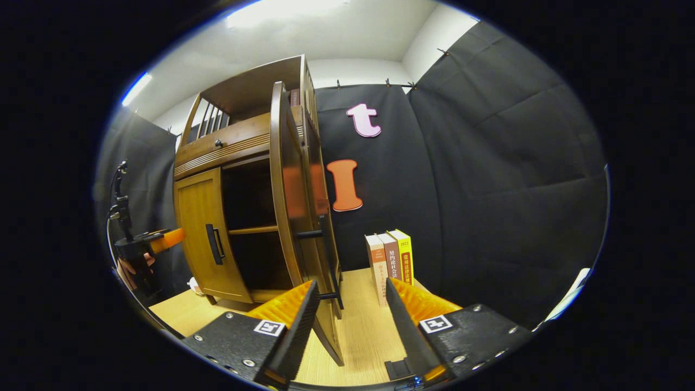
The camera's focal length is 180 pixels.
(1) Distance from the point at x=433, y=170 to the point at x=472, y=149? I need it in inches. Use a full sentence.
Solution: distance from the point at x=472, y=149 to the point at x=433, y=170 is roughly 13.1 inches
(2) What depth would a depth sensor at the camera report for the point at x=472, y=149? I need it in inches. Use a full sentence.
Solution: Looking through the camera, the point at x=472, y=149 is about 28.2 inches away.
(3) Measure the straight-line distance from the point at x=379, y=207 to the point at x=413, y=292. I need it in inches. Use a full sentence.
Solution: A straight line from the point at x=379, y=207 to the point at x=413, y=292 would be 35.4 inches long.
